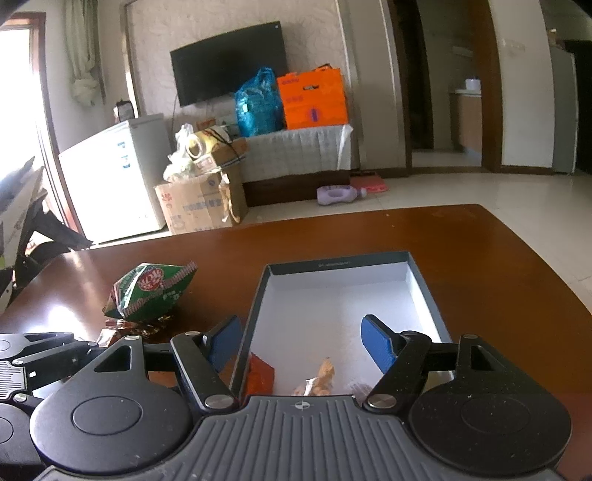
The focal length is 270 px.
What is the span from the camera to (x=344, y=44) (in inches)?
66.41

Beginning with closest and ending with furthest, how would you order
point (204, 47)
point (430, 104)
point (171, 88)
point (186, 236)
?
point (186, 236)
point (204, 47)
point (171, 88)
point (430, 104)

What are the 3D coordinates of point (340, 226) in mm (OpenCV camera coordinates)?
(68, -45, 484)

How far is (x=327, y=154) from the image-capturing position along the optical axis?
5.824 ft

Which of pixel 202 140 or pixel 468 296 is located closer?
pixel 468 296

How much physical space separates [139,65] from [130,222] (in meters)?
1.497

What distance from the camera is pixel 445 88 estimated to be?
280.1cm

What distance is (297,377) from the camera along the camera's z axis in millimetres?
229

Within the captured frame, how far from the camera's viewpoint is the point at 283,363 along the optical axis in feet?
0.811

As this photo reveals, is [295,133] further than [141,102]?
No

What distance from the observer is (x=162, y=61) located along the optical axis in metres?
1.768

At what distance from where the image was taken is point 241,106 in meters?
1.704

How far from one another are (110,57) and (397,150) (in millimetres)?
2895

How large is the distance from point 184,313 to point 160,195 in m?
1.532

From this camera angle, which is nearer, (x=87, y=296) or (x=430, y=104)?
(x=87, y=296)

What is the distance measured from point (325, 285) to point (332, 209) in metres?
1.454

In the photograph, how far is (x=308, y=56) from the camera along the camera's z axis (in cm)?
178.2

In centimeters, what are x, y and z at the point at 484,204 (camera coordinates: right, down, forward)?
(123.2, -31.8, 155.8)

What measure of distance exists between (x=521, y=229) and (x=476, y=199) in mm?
474

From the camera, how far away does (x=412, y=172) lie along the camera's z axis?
2244mm

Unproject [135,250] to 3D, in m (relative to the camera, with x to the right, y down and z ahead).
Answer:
(-0.372, -0.002, 0.533)

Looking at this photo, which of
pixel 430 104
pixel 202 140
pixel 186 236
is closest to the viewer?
pixel 186 236

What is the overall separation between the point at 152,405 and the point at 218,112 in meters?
2.421
